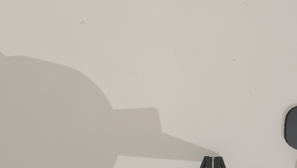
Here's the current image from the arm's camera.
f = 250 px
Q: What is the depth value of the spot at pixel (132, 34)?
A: 14.8 centimeters
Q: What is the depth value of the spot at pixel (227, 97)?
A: 14.1 centimeters
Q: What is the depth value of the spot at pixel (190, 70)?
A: 14.4 centimeters
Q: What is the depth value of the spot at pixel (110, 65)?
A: 15.0 centimeters
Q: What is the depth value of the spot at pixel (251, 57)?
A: 13.9 centimeters
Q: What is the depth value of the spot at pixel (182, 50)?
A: 14.4 centimeters
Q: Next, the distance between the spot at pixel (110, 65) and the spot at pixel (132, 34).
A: 2.1 centimeters
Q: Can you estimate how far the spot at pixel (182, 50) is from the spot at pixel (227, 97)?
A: 3.8 centimeters
